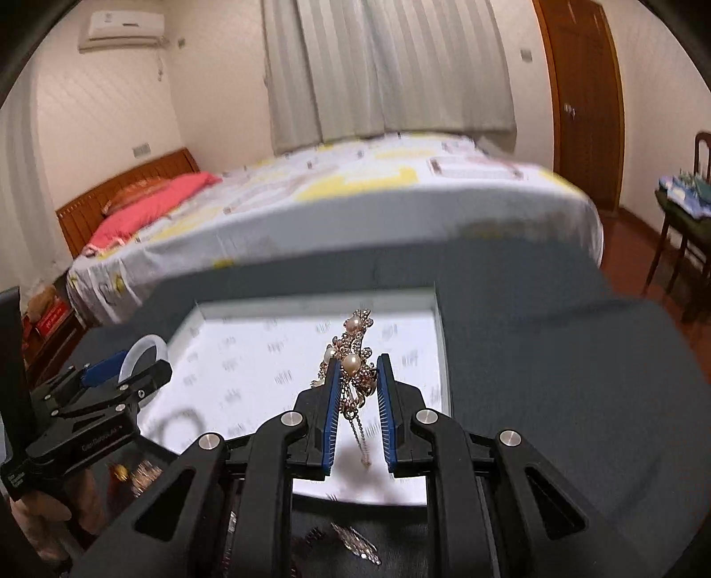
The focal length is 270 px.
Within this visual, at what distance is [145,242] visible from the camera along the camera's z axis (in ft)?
2.289

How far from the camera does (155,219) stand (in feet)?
3.371

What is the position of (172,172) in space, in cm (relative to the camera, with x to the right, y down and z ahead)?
(-148.0, -99.0, 161.0)

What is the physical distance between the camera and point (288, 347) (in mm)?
295

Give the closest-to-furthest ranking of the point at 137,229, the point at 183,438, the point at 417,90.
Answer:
the point at 183,438
the point at 137,229
the point at 417,90

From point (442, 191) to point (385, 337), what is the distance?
1.005ft

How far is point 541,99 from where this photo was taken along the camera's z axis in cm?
120.3

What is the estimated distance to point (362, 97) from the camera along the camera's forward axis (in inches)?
55.01

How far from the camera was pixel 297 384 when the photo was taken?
251 millimetres

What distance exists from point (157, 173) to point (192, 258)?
1.618 metres

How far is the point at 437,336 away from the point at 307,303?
153 millimetres

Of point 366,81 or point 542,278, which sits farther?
point 366,81

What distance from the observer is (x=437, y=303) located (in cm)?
27.4

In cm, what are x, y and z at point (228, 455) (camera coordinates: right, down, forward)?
(-3.7, 4.5, 6.2)

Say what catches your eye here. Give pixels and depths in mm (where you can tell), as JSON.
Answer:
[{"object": "bangle", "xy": [142, 347]}, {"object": "tray", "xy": [249, 351], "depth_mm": 298}, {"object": "gold pearl-and-rhinestone brooch", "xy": [353, 355], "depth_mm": 136}]

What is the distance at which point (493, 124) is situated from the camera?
1368mm

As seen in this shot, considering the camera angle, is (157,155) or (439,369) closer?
(439,369)

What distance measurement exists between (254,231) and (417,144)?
2.995 feet
